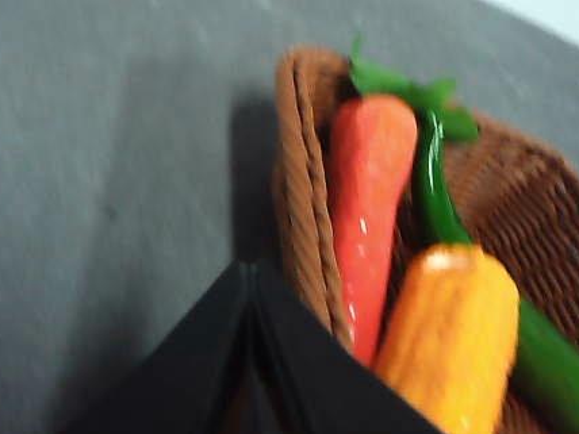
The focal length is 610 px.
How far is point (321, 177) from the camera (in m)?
0.24
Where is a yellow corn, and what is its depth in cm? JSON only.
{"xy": [448, 352], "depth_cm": 22.0}
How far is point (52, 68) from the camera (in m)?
0.32
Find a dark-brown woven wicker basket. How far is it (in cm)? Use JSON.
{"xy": [526, 206], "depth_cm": 35.9}
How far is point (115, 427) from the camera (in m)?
0.07
